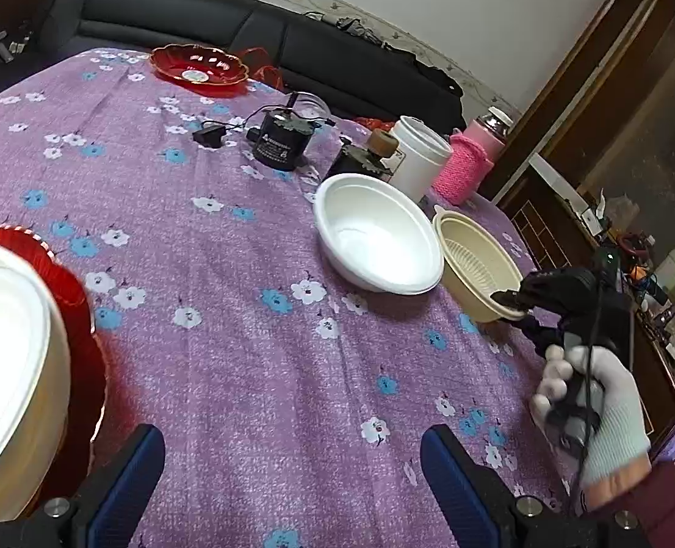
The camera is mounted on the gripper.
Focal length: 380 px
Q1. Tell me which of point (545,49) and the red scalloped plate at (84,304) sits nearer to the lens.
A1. red scalloped plate at (84,304)

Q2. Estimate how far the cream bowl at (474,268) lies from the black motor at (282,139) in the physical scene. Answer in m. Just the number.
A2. 0.280

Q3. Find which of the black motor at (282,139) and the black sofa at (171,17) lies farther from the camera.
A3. black sofa

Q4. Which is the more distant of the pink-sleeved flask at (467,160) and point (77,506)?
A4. pink-sleeved flask at (467,160)

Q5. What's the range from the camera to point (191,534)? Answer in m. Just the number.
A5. 0.138

